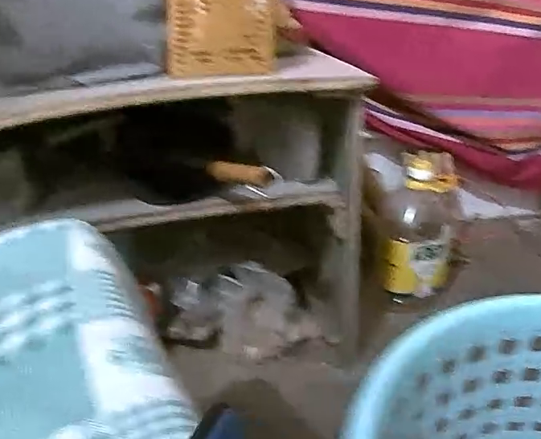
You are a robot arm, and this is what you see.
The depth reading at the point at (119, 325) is 29.6 centimetres.
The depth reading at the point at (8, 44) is 71.4 centimetres.
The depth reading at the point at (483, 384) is 27.4 centimetres.
